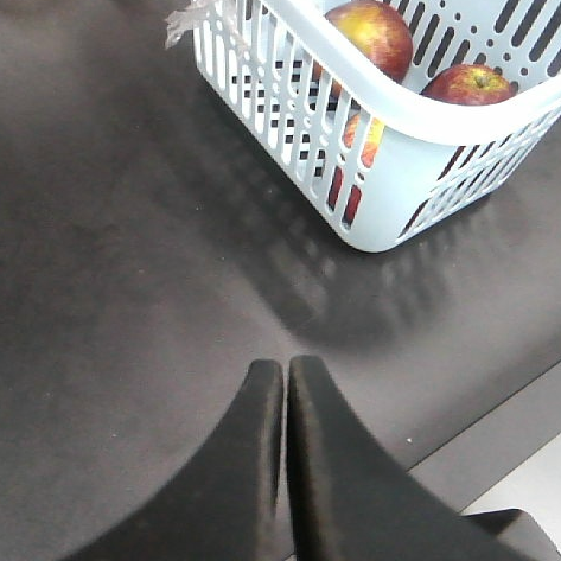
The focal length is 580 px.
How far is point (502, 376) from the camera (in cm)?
35.8
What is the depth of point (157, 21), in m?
0.504
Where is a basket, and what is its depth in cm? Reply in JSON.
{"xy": [559, 44], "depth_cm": 37.7}
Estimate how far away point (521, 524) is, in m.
0.290
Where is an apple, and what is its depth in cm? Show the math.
Location: (472, 85)
Opposite edges: (427, 84), (510, 84)
Size in the image = 510 - 427 = 83 px
True size ≈ 5.4 cm
Distance = focal length * true size / size in the image = 580 * 5.4 / 83 = 37.7 cm
